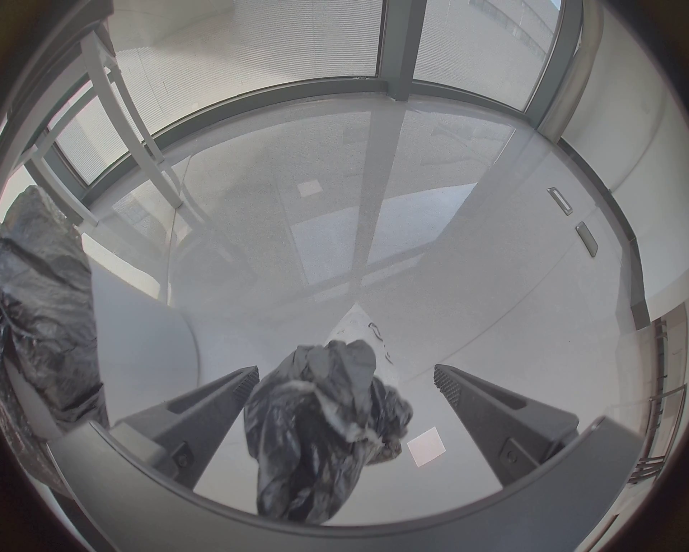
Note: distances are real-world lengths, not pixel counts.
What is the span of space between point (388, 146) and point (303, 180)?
23.7 centimetres

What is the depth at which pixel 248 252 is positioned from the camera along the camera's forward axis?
0.258 metres

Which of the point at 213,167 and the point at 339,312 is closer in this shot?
the point at 339,312

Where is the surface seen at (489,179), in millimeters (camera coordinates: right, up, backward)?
(368, 243, -359)

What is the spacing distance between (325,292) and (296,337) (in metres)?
0.066

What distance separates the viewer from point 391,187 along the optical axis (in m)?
0.319

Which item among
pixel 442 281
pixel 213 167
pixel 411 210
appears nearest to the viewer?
pixel 442 281

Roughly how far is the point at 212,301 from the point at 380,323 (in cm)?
23.0

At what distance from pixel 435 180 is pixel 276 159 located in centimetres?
34.5

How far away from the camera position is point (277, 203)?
0.982 feet

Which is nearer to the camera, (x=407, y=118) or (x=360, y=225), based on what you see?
(x=360, y=225)

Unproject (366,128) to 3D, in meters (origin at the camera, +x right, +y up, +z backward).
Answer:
(0.063, 0.408, -0.428)

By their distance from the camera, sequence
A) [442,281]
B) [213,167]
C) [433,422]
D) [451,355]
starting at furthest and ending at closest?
[213,167] > [442,281] > [451,355] > [433,422]

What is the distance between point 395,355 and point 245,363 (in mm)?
180

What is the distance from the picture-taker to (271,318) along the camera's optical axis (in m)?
0.220

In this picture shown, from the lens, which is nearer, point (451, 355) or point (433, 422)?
point (433, 422)

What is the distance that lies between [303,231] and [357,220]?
0.281 ft

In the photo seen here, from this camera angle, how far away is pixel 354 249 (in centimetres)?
26.2

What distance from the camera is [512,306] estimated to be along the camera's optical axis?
22.8cm

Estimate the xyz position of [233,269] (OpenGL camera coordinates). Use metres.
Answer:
(-0.161, 0.011, -0.247)

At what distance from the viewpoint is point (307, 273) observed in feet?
0.807

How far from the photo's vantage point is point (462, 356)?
0.202 metres

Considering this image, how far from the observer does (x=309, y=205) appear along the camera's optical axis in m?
0.297
